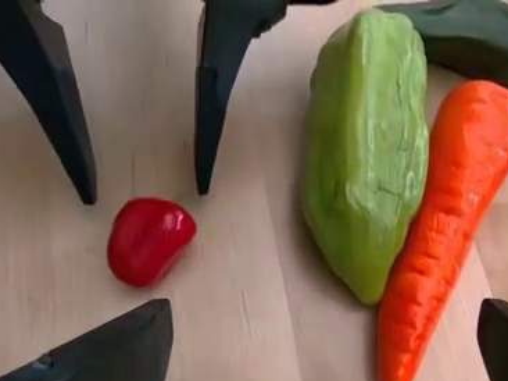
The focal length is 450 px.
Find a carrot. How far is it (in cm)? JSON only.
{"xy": [451, 198], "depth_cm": 18.2}
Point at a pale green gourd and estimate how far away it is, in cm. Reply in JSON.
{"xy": [364, 146], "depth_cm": 17.0}
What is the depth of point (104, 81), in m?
0.216
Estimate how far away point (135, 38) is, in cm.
22.6
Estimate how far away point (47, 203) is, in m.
0.194
